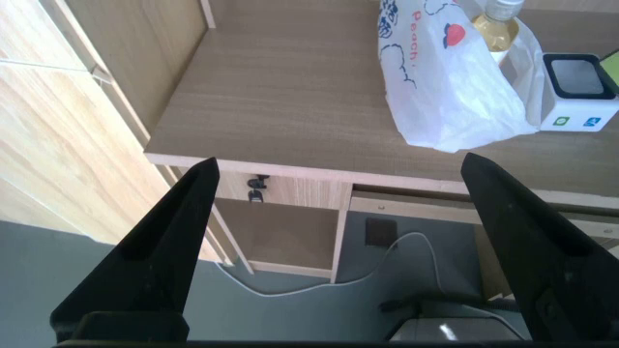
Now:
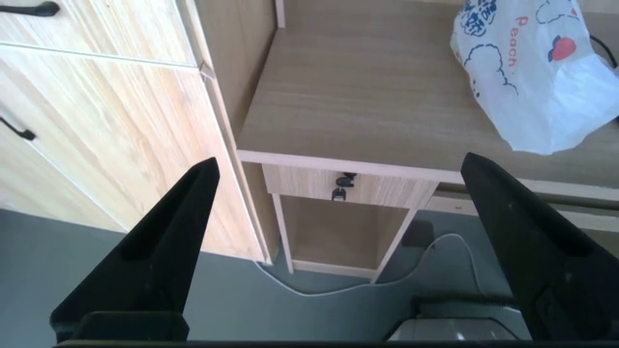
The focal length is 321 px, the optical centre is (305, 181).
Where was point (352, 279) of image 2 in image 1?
[313, 280]
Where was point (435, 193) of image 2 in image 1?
[354, 194]
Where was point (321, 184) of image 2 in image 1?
[239, 185]
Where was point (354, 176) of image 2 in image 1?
[266, 178]
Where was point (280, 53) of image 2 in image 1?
[206, 55]
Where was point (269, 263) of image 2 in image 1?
[229, 264]
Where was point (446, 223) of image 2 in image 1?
[411, 223]
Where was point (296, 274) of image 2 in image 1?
[256, 274]
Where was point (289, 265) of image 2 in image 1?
[247, 266]
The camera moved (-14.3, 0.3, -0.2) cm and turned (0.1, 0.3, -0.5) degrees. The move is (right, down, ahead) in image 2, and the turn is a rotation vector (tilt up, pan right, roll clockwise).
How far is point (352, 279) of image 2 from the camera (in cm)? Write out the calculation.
Match in image 1: (313, 280)
Lens distortion: small
Without the rotation = (313, 280) rotated by (-0.1, -0.3, 0.5) degrees = (310, 281)
Disparity in x = 310 - 352 = -42 px
Pixels from centre = 310 - 305 = 5 px
Depth = (focal length * move right - pixels from centre * move ahead) / disparity = (321 * (-14.3) - 5 * (-0.2)) / (-42) = (-4590.3 - (-1)) / (-42) = -4589.3 / (-42) = 109.3 cm
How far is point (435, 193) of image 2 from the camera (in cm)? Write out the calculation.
Match in image 1: (354, 194)
Lens distortion: small
Without the rotation = (354, 194) rotated by (-0.1, -0.3, 0.5) degrees = (352, 195)
Disparity in x = 352 - 435 = -83 px
Pixels from centre = 352 - 305 = 47 px
Depth = (focal length * move right - pixels from centre * move ahead) / disparity = (321 * (-14.3) - 47 * (-0.2)) / (-83) = (-4590.3 - (-9.4)) / (-83) = -4580.9 / (-83) = 55.2 cm
